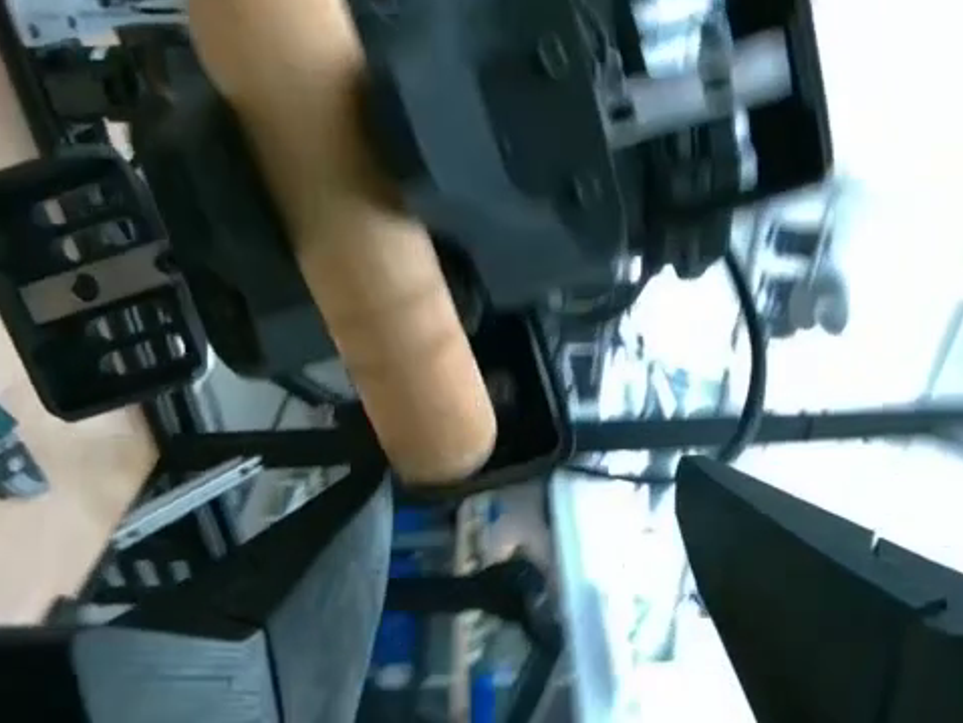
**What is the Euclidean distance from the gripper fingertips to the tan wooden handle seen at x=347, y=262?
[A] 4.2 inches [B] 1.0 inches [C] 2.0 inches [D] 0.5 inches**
[C] 2.0 inches

